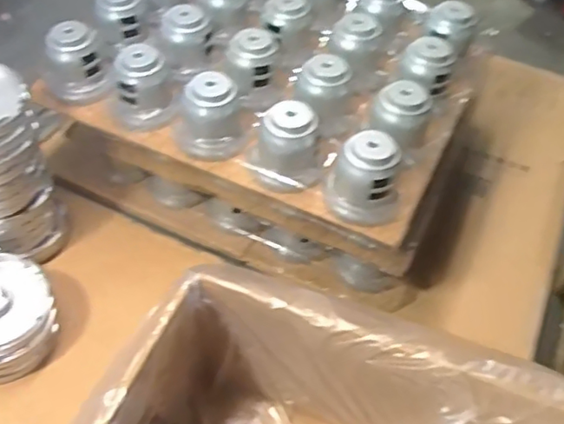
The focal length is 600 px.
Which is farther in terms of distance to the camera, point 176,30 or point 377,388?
point 176,30

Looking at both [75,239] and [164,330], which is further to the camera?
[75,239]

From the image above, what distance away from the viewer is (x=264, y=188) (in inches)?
28.68

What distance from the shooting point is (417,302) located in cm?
83.4

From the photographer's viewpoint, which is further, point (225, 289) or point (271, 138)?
point (271, 138)

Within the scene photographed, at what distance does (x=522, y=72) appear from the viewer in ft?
4.009

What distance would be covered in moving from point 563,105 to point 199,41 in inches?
27.40

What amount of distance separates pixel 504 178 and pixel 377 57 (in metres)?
0.338

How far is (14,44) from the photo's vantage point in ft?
3.883

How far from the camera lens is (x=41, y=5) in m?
1.206

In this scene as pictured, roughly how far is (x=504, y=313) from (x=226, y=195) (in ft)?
1.362

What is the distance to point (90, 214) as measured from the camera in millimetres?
883

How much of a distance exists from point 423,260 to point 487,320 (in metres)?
0.118

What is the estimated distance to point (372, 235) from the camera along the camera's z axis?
0.697 m

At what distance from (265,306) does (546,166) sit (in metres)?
0.677

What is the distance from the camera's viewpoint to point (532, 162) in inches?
41.16

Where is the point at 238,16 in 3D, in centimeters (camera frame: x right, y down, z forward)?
(-6.5, -28.8, 88.6)

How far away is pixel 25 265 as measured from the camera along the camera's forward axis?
752 millimetres

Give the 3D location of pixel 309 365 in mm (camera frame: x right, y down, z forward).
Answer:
(28, 159, 618)

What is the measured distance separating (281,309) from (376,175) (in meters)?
0.189

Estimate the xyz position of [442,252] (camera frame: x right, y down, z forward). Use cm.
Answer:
(23.6, 6.0, 88.9)

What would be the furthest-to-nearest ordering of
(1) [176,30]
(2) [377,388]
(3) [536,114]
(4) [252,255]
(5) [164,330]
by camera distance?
(3) [536,114] > (4) [252,255] > (1) [176,30] > (2) [377,388] > (5) [164,330]

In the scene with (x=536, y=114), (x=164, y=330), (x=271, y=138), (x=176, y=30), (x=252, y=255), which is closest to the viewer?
(x=164, y=330)
